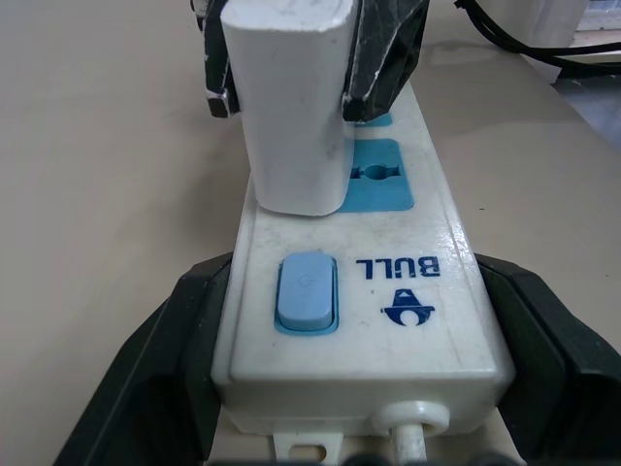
range the surface at 358,318 to the surface at 154,333:
0.039 metres
measured depth of the surface at 358,318:
0.078 metres
closer one (the surface at 461,234, the surface at 543,441):
The surface at 543,441
camera range to the surface at 429,329:
0.075 metres
the surface at 361,78 depth:
0.070 metres
the surface at 154,333 range from camera:
0.068 metres
the surface at 409,361 distance from viewpoint:
0.071 metres
